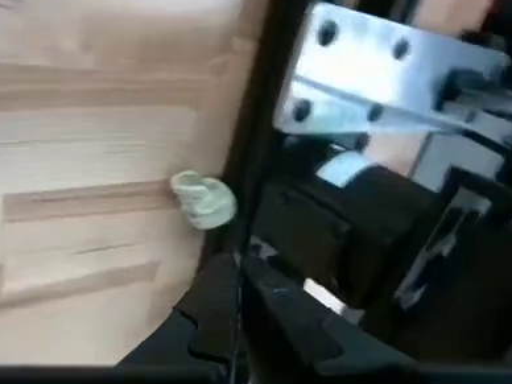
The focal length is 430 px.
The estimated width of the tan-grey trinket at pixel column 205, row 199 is 0.9 in.
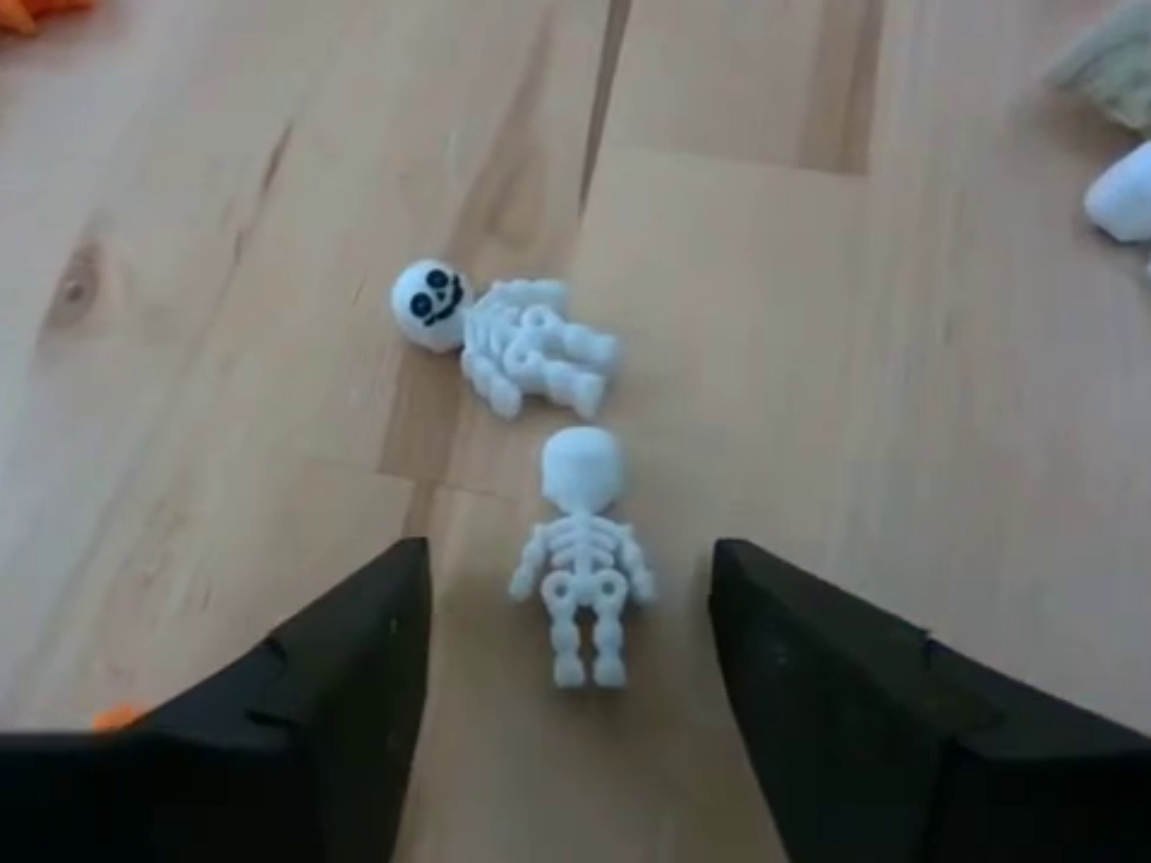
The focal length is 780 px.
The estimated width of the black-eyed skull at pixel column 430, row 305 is 0.4 in.
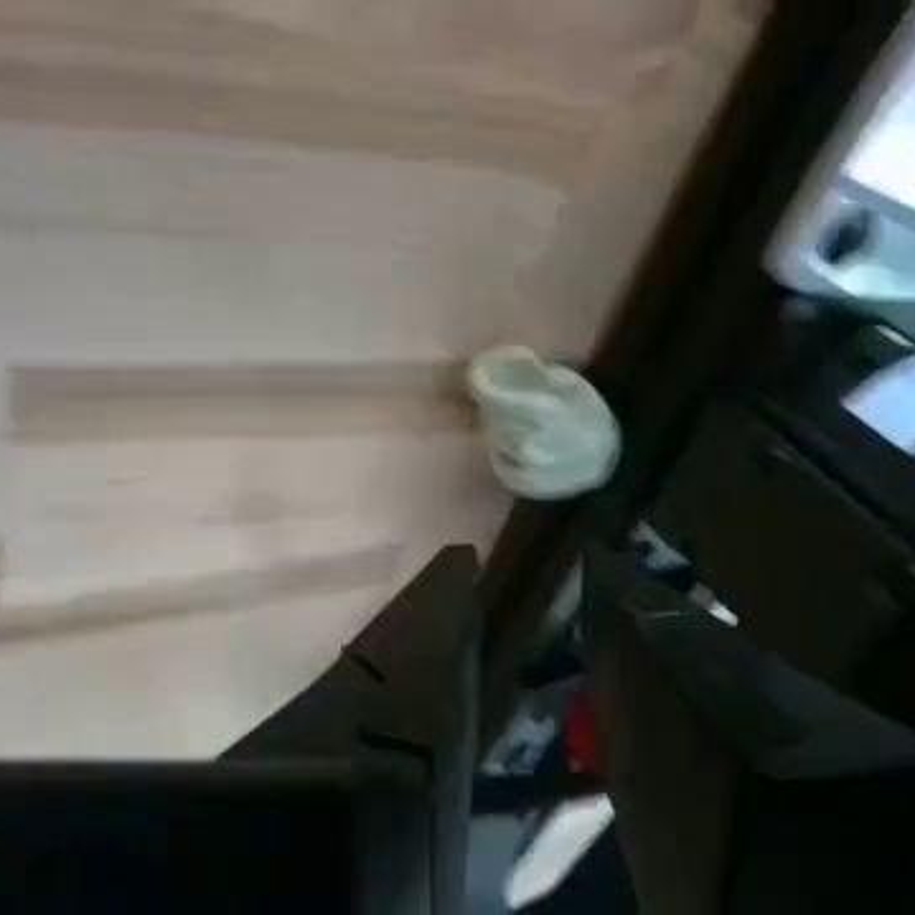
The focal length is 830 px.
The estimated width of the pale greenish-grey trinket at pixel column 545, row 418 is 0.8 in.
